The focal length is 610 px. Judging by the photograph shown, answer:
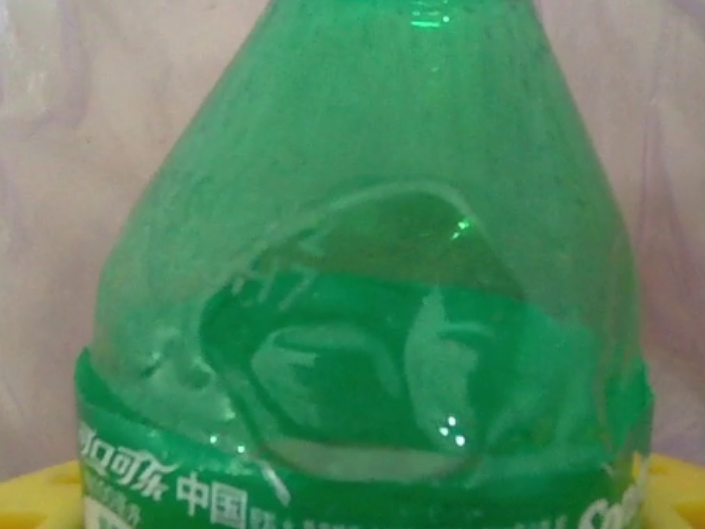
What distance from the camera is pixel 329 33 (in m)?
0.07

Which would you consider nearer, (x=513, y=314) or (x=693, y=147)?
(x=513, y=314)

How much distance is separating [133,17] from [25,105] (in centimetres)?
3.1

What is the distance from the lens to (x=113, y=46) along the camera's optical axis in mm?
136

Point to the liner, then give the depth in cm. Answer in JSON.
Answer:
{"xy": [22, 178], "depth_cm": 13.4}

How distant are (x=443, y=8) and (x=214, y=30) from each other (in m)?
0.09

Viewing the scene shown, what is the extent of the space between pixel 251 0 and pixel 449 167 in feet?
0.34

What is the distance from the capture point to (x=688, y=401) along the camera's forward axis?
0.916ft

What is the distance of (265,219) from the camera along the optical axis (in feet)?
0.22

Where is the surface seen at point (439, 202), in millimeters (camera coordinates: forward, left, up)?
(67, -9, 7)

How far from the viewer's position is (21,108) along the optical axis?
12.7 centimetres

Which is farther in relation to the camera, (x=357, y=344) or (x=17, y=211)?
(x=17, y=211)

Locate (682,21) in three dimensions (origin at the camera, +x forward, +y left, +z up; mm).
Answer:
(150, -83, 62)

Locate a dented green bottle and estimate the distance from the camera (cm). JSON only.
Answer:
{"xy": [365, 319], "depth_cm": 6.1}

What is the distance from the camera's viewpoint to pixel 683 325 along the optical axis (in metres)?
0.26

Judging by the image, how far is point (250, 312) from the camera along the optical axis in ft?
0.20

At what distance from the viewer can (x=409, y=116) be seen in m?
0.07

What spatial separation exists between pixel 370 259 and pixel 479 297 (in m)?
0.01

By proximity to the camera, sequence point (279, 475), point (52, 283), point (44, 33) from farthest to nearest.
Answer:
point (52, 283)
point (44, 33)
point (279, 475)
